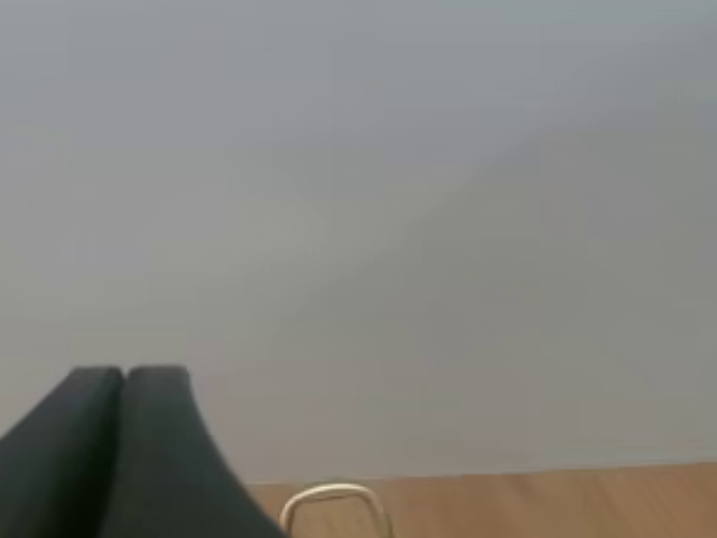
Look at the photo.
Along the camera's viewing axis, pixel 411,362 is 22 inches out.
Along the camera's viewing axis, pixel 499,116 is 19 inches out.
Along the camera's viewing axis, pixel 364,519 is 22 inches out.
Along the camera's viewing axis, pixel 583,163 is 20 inches out.
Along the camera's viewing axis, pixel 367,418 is 22 inches out.
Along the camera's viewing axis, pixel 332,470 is 23 inches out.
